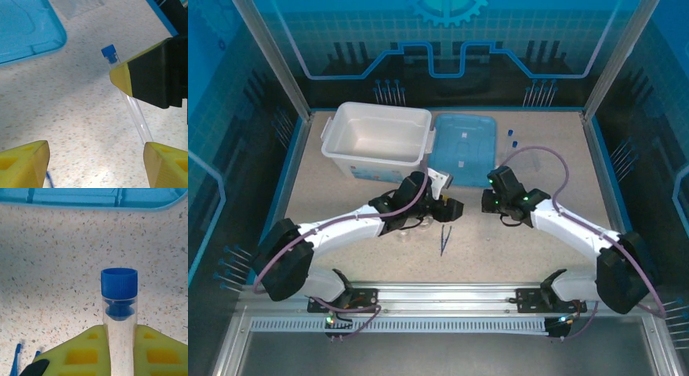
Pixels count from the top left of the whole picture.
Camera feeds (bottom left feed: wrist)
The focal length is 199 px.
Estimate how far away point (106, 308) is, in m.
0.081
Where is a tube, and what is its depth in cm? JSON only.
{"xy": [119, 292], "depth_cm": 7.7}
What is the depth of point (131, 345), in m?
0.082
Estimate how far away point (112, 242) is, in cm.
19.8
